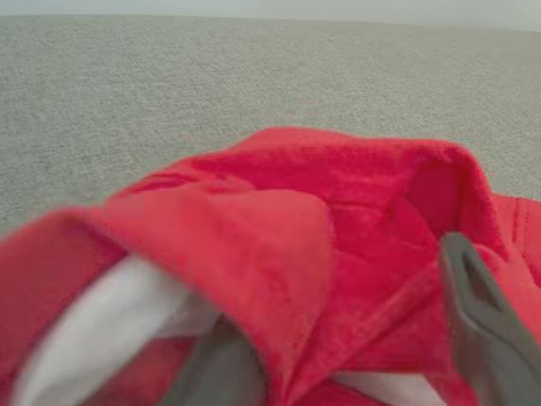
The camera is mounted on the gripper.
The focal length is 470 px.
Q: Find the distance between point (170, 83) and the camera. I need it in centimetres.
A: 19.9
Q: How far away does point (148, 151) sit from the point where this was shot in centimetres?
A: 17.0
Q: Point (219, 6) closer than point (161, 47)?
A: No.
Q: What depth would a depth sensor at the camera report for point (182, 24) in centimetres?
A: 23.5
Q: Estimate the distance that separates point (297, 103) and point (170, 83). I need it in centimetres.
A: 5.0
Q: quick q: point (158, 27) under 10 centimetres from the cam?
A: No.
